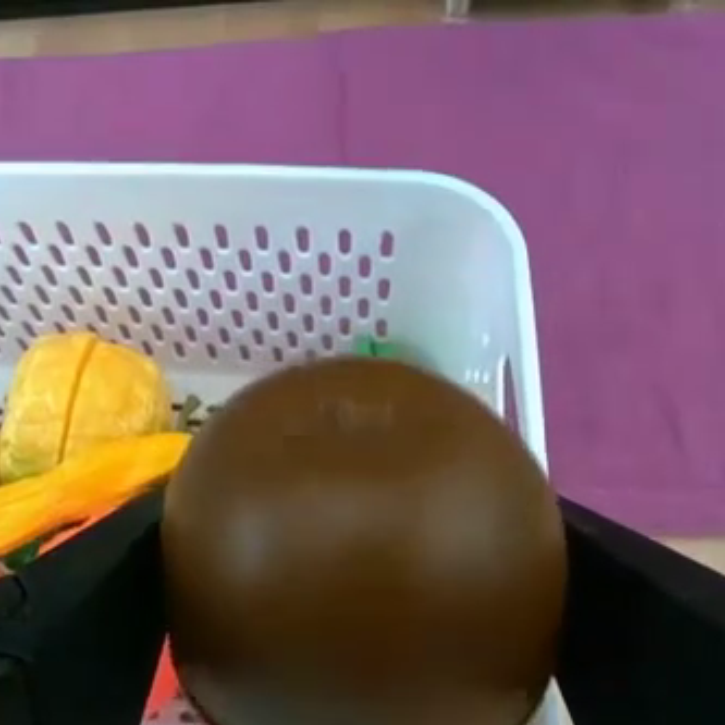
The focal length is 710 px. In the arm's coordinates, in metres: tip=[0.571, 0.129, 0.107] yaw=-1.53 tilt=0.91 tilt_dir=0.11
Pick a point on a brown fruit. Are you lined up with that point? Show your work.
Brown fruit: pixel (362, 530)
Where the gripper would land if lowered straight down: (354, 521)
Gap right in the picture ~ 0.001 m
Gap up in the picture ~ -0.017 m
Picture right, in the arm's axes = (cos(yaw), sin(yaw)) = (cos(-1.53), sin(-1.53)) = (0.041, -0.999)
Picture up, in the arm's axes = (-sin(yaw), cos(yaw)) = (0.999, 0.041)
Move = gap right * picture right + gap up * picture up = 0.001 * (0.041, -0.999) + (-0.017) * (0.999, 0.041) = (-0.017, -0.002) m
Target = tip + move = (0.571, 0.129) + (-0.017, -0.002) = (0.554, 0.127) m
Distance to move = sqrt((-0.017)**2 + (-0.002)**2) = 0.017 m
Lined up (within 0.02 m)? 0.017 < 0.02, so yes
